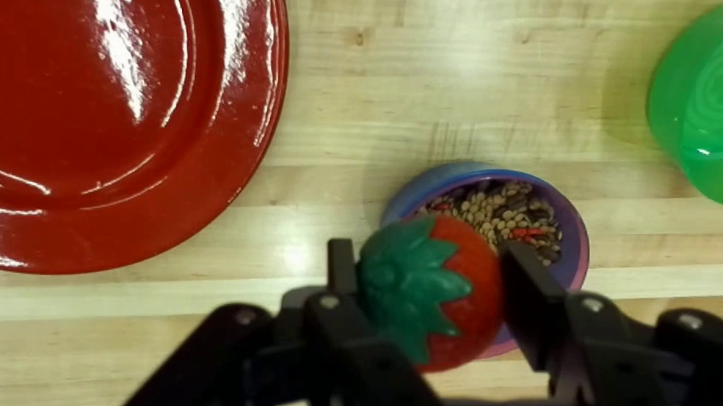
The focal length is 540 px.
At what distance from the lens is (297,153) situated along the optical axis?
0.311 m

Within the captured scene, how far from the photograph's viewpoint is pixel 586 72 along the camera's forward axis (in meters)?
0.313

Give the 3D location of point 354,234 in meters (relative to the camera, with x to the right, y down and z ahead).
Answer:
(-0.004, 0.020, 0.338)

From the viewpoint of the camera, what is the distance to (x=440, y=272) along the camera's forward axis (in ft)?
0.477

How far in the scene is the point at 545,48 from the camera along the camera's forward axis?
0.997ft

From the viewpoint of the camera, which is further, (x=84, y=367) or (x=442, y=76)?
(x=84, y=367)

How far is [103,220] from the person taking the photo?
29.9cm

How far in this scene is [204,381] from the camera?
0.306 feet

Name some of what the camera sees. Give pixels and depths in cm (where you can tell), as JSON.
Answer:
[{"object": "strawberry", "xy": [467, 304], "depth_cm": 14.4}, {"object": "green bowl", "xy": [691, 105]}, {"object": "wide red plate", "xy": [46, 114], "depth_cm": 28.1}]

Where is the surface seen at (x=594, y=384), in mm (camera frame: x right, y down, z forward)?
(39, 31, 92)

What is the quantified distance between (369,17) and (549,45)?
10.1 cm

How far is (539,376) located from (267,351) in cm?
35.2

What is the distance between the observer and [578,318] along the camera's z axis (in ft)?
0.397

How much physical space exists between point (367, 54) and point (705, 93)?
19.7 centimetres

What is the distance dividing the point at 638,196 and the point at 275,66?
0.795 ft

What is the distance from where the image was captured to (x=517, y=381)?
411 millimetres

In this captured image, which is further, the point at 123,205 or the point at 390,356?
the point at 123,205

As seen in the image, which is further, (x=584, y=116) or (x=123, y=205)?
(x=584, y=116)
